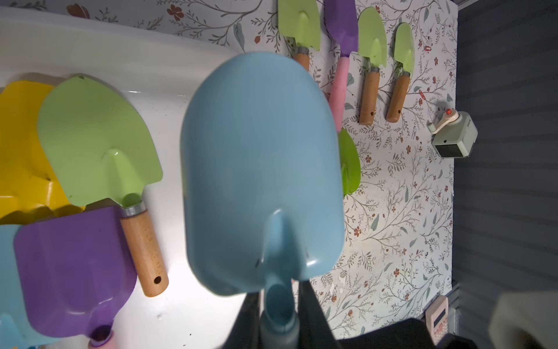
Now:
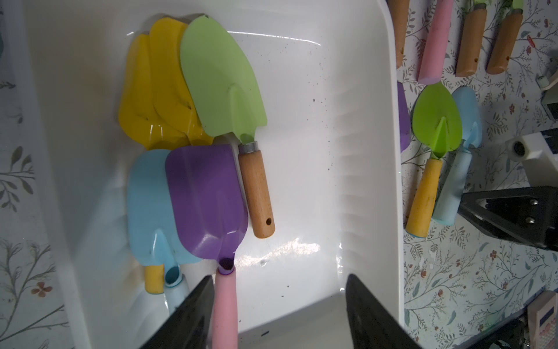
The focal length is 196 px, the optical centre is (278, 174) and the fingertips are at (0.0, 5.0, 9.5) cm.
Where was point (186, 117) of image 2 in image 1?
[43, 189]
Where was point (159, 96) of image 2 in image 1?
[7, 167]
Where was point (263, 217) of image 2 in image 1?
[150, 277]
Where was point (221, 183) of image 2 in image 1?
[93, 253]
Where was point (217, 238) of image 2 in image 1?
[84, 312]
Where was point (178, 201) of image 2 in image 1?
[30, 283]
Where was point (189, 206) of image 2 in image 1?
[45, 287]
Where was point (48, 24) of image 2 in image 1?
out of view
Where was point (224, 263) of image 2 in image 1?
[100, 333]
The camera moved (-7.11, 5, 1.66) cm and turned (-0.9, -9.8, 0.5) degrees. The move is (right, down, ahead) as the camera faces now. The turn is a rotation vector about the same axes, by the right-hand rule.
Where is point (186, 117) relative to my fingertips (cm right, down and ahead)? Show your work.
Match in image 1: (43, 189)
Lens distortion: small
With the camera's turn undone = (43, 189) rotated by (0.9, 9.8, -0.5) degrees = (112, 185)
Disparity in x = 112 - 186 = -74 px
Pixels from centre = 112 - 278 = -166 px
Depth = (focal length * move right - pixels from centre * move ahead) / disparity = (196 * (-7.11) - (-166) * 1.66) / (-74) = (-1393.56 - (-275.56)) / (-74) = -1118 / (-74) = 15.1 cm
Right of the camera: about -7.1 cm
Down from the camera: about -4.1 cm
Offset = (right, down, depth) - fingertips = (-7.1, -4.1, 15.1) - (0.0, 5.0, 9.5) = (-7.1, -9.1, 5.6) cm
If I closed now, would that point be between the fingertips? no
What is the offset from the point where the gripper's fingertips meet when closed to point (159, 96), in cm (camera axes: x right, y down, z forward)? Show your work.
Match in image 1: (7, 167)
Lens distortion: small
With the camera's turn undone = (7, 167) rotated by (0.9, 9.8, -0.5) degrees = (86, 167)
Disparity in x = 86 - 159 = -73 px
Pixels from centre = 86 - 278 = -192 px
Depth = (focal length * move right - pixels from centre * move ahead) / disparity = (196 * (-7.11) - (-192) * 1.66) / (-73) = (-1393.56 - (-318.72)) / (-73) = -1074.84 / (-73) = 14.7 cm
Right of the camera: about -9.0 cm
Down from the camera: about -5.5 cm
Offset = (right, down, depth) - fingertips = (-9.0, -5.5, 14.7) - (0.0, 5.0, 9.5) = (-9.0, -10.5, 5.2) cm
If I closed now, would that point be between the fingertips? no
